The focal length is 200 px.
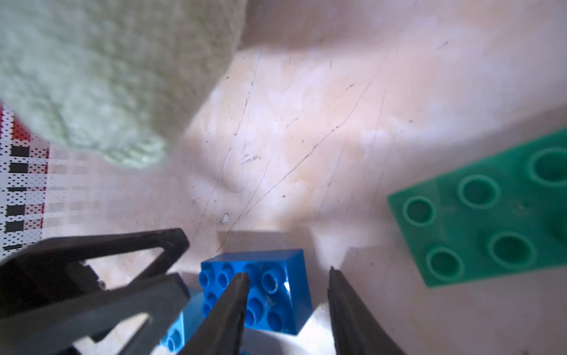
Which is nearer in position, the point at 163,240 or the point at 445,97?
the point at 445,97

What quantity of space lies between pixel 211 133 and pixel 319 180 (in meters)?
0.093

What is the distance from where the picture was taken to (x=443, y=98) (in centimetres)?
8.2

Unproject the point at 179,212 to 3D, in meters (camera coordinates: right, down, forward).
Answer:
(-0.089, 0.030, 0.169)

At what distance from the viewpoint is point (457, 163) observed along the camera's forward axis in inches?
3.13

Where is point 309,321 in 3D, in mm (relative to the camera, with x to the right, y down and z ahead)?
(14, 74, 108)

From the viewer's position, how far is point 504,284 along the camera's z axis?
0.072 meters

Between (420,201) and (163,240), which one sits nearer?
(420,201)

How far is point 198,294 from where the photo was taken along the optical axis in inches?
5.71

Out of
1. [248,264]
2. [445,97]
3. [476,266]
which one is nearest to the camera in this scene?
[476,266]

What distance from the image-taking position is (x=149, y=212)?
19.4 cm

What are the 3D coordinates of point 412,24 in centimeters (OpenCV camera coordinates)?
(5.7, -6.3, 8.9)

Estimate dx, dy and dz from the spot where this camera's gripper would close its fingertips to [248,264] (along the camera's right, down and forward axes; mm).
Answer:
(-20, -7, 10)

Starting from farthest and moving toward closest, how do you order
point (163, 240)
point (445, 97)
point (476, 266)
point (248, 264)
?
point (163, 240) → point (248, 264) → point (445, 97) → point (476, 266)

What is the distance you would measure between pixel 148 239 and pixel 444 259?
15.4 centimetres

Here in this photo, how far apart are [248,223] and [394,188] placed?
88 millimetres

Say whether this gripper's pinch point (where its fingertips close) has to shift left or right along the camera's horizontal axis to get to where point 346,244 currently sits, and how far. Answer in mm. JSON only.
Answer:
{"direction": "right", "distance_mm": 30}

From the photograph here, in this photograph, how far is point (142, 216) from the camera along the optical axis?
0.200 m

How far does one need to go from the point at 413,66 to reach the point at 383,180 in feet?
0.160

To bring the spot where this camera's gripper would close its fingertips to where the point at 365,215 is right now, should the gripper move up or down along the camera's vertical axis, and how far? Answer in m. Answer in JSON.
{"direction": "up", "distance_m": 0.032}

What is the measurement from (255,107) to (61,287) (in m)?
0.149

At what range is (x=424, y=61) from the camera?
3.39 inches

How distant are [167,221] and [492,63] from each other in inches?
8.88

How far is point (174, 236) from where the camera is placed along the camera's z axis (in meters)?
0.136

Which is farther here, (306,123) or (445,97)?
(306,123)

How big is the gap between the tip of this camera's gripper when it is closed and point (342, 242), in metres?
0.035

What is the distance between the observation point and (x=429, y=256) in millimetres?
65
